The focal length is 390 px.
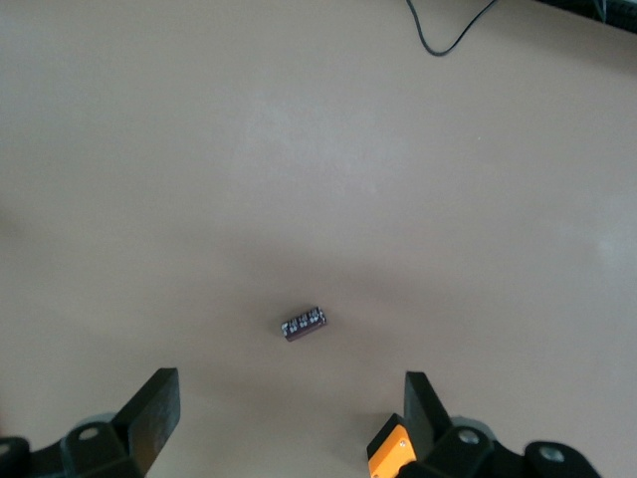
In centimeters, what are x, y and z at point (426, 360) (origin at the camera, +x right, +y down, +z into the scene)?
(16.1, 18.4, 58.5)

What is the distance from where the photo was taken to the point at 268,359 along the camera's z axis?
0.589 meters

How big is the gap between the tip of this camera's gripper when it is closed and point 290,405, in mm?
478

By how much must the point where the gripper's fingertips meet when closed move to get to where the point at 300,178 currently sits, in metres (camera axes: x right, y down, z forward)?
(-0.019, -0.149, 0.393)

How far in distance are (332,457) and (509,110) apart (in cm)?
58.7

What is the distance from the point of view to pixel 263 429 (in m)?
0.603

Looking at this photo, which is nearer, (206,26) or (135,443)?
(135,443)

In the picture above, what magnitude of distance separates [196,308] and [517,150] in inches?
20.59

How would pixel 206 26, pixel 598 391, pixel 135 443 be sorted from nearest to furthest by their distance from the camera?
pixel 135 443 < pixel 206 26 < pixel 598 391

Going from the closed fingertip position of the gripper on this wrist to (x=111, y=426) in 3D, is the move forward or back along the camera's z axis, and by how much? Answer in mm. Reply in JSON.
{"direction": "back", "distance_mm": 51}

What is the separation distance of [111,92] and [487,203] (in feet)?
1.847

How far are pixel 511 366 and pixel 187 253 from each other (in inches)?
20.44

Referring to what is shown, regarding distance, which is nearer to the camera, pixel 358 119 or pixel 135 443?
pixel 135 443

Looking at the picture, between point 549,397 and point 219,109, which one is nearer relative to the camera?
point 219,109

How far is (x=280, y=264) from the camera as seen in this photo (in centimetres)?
57.2

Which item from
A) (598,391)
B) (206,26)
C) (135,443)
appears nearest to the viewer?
(135,443)

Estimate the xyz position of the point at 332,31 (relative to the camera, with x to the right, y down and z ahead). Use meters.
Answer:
(0.016, -0.291, 0.532)

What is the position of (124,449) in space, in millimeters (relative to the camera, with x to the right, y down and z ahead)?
(-55, 59, 108)

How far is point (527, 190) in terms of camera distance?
55.3cm

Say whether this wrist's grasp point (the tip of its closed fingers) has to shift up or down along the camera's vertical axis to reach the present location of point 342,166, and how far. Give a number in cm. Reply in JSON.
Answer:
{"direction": "up", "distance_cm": 16.6}

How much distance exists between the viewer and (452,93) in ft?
1.768

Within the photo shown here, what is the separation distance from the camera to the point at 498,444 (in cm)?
11.6

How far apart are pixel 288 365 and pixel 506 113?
488 mm

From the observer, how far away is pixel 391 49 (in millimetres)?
533

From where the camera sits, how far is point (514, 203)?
0.555 m

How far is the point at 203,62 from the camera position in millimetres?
540

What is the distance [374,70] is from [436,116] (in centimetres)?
10.8
